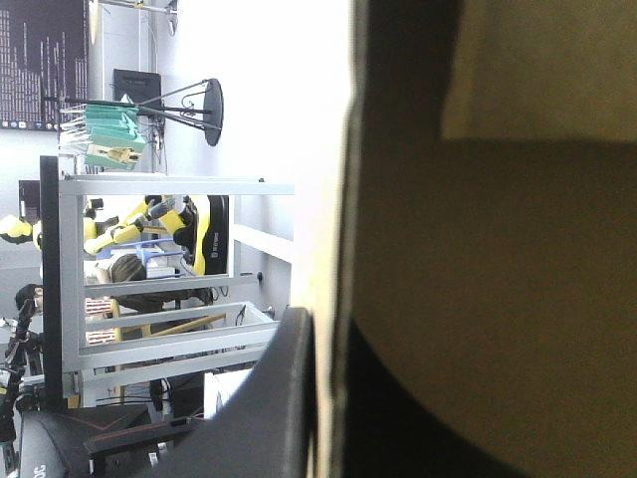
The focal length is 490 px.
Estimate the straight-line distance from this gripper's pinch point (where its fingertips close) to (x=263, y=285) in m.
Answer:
2.61

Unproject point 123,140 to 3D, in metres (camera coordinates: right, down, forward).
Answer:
(-1.271, -0.491, 3.305)

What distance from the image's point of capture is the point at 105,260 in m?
3.07

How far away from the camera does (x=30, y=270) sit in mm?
3855

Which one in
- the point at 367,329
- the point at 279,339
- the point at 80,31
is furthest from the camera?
the point at 80,31

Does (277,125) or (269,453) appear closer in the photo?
(269,453)

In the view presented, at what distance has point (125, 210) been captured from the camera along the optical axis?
3217 millimetres

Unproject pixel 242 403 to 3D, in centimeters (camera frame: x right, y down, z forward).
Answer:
(-1.1, 2.9, 7.7)

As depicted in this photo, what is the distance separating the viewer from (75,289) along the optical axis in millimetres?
1539

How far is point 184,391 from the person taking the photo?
2.38 meters

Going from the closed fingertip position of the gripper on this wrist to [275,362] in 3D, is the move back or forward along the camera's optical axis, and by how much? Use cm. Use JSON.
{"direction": "back", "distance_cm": 3.1}

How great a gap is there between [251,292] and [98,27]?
10.809ft

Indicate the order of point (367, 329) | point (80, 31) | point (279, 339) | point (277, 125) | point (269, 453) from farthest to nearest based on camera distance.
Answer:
point (80, 31), point (277, 125), point (367, 329), point (279, 339), point (269, 453)

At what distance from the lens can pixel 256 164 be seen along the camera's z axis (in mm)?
2732

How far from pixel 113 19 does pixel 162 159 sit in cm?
146.1

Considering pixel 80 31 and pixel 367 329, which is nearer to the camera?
pixel 367 329

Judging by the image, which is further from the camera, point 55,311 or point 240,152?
point 240,152

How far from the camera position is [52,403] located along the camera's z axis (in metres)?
1.52

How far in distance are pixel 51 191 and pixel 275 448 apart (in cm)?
154.5

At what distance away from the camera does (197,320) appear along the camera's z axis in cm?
267.4

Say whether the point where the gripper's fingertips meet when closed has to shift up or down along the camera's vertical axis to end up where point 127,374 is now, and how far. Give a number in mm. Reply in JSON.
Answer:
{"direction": "down", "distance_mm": 529}

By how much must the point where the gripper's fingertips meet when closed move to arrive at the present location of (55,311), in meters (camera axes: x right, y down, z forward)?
(-0.755, 0.250, 1.325)

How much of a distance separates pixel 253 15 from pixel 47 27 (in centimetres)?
273.3

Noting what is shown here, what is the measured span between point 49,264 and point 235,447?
1557mm

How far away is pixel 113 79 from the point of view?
446.8cm

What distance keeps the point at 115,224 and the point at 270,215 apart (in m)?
1.22

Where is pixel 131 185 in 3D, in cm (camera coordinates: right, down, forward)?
(-59.7, -9.4, 161.8)
